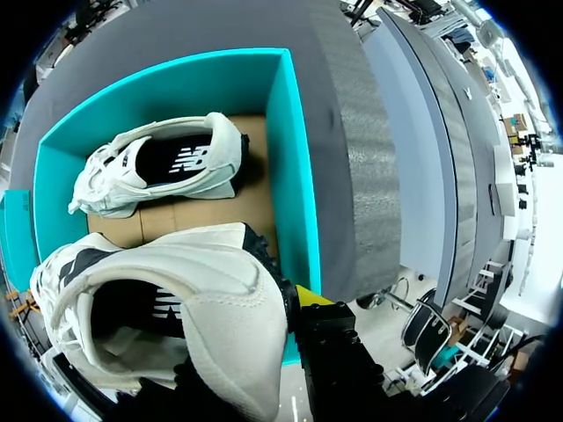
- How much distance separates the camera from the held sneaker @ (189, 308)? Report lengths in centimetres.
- 5.3 cm
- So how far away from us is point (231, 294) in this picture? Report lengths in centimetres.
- 6.3 cm
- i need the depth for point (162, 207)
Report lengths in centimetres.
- 23.3 cm
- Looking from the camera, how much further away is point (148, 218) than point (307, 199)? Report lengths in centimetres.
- 9.8 cm
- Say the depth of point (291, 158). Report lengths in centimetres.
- 14.6 cm
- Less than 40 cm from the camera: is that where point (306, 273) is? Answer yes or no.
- Yes
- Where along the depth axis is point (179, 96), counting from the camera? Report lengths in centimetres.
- 15.7 cm
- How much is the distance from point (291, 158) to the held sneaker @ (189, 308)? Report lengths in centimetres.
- 12.8 cm
